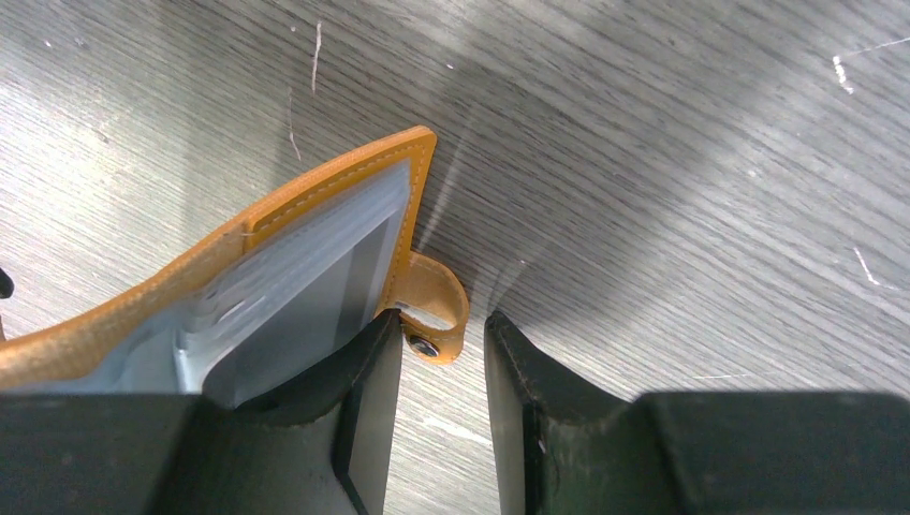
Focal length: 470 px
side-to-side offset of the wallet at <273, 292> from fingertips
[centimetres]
left 3.5
